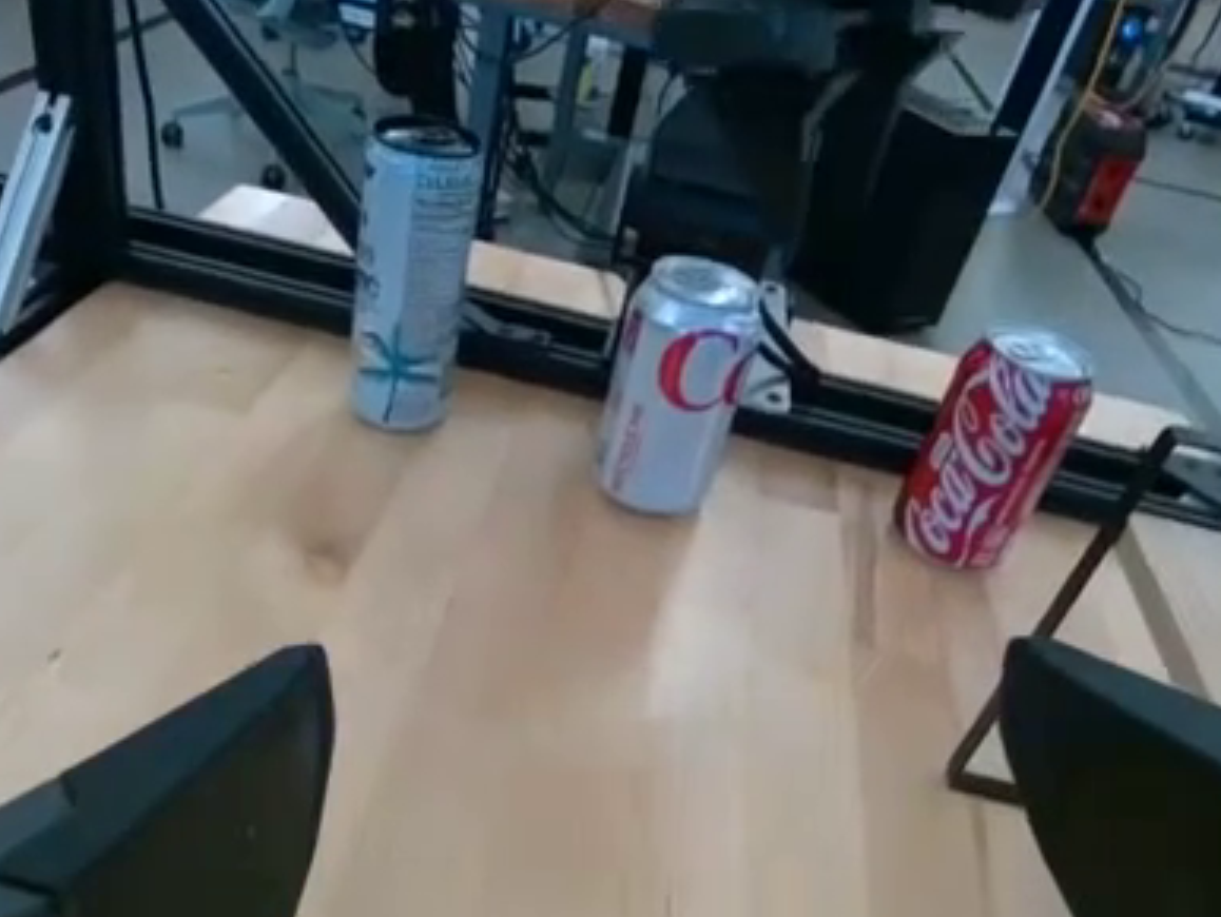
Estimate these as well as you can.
Tell me if the silver Diet Coke can near <691, 333> would slide into a 5.1 inches opening without touching the sides.
A. Yes
B. No
A

Along the viewing direction, how far away is the silver Diet Coke can near <691, 333>?
A. 34.2 inches
B. 62.2 inches
C. 10.4 inches
D. 18.8 inches
D

Actual length of the silver Diet Coke can near <691, 333>, please.
A. 11.2 inches
B. 2.4 inches
C. 5.2 inches
C

